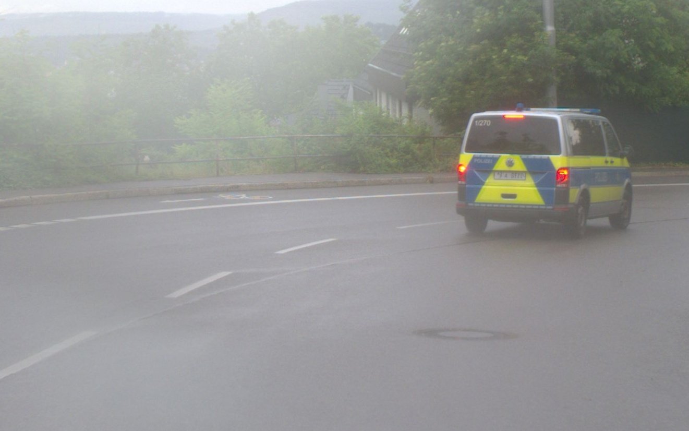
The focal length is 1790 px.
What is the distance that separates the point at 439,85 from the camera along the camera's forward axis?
4759 cm

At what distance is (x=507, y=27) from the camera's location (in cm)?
4682

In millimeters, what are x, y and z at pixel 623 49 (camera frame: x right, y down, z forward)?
(7339, -4339, 47101)

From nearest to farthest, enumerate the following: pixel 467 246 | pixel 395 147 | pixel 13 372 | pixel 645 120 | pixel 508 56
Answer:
pixel 13 372 → pixel 467 246 → pixel 395 147 → pixel 508 56 → pixel 645 120

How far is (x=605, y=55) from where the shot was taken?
47650 mm

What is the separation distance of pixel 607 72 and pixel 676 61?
340cm

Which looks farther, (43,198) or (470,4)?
(470,4)

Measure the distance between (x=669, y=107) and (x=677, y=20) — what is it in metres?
2.56

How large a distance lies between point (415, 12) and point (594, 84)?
581 centimetres

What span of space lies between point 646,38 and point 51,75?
2090cm

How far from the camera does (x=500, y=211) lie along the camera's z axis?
26946 millimetres

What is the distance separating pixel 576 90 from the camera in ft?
157

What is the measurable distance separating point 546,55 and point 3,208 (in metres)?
21.2

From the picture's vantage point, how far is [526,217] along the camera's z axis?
26.7 meters

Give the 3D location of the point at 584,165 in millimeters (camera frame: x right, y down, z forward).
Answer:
(3597, -753, 26859)

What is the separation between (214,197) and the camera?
34.9 meters

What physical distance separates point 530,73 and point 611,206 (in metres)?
18.0

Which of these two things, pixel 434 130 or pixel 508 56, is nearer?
pixel 508 56

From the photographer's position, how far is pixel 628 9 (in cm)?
4821

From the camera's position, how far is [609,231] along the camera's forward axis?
3131 centimetres

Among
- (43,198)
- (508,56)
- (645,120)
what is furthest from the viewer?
(645,120)

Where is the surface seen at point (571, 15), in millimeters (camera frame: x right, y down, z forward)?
(6006, -5258, 47303)

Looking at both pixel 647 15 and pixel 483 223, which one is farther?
pixel 647 15
